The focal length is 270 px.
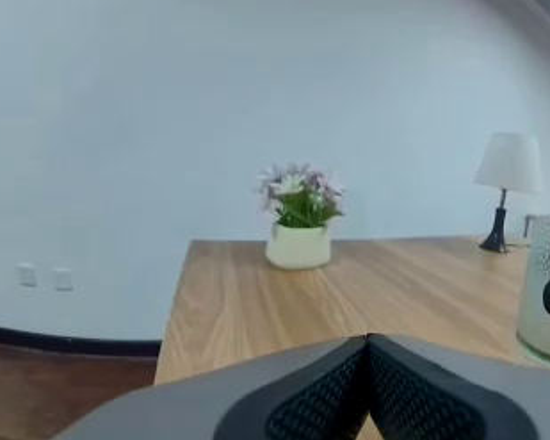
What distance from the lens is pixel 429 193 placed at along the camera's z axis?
1321 mm

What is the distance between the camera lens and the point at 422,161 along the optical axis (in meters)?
1.26

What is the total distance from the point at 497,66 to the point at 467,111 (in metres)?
0.46

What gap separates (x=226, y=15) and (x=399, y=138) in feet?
3.24

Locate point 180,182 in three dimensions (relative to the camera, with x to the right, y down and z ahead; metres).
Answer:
(-0.391, -0.147, 1.135)

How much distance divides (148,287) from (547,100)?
3.00 m

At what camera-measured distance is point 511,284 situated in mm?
407

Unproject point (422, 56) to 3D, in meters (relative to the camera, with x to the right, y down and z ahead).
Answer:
(0.729, -0.877, 1.103)

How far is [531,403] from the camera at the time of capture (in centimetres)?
4.7

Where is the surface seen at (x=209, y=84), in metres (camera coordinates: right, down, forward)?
(-0.290, -0.534, 1.047)

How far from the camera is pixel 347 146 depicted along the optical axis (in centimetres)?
119.3

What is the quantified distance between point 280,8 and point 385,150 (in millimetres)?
832

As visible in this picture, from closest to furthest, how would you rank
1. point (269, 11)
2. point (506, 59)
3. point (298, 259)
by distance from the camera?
1. point (298, 259)
2. point (269, 11)
3. point (506, 59)

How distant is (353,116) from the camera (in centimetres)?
115.5

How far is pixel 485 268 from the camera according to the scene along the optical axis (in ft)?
1.64

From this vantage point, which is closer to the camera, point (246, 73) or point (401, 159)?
point (246, 73)

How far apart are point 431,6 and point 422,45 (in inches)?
10.47

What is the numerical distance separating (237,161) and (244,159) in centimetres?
3.0

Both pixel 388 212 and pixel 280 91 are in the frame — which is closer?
pixel 280 91

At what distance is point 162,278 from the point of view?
1227 mm

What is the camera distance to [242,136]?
3.686 ft

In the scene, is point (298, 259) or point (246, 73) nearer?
point (298, 259)

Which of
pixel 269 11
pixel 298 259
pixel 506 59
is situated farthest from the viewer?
pixel 506 59
